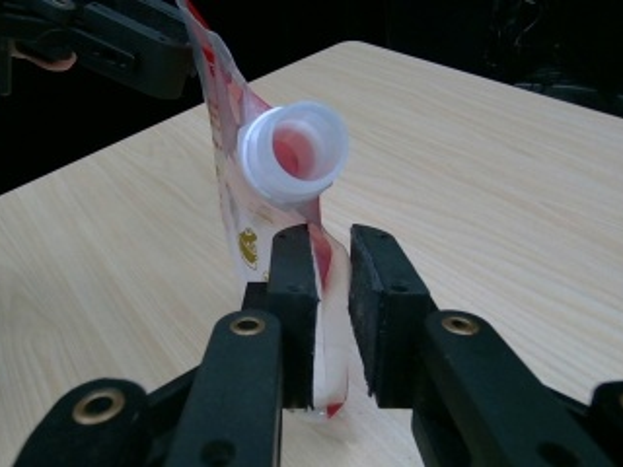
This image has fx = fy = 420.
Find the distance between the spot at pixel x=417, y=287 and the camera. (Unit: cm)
That's 7.7cm.
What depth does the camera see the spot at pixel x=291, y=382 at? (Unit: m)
Close to 0.074m.
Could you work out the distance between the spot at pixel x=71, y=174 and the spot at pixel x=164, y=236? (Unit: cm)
About 16.3cm, straight-line.
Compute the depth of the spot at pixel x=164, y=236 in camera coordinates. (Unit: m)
Somewhere near 0.351m.
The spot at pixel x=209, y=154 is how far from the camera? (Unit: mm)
435mm from the camera.
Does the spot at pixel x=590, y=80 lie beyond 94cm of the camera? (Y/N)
Y
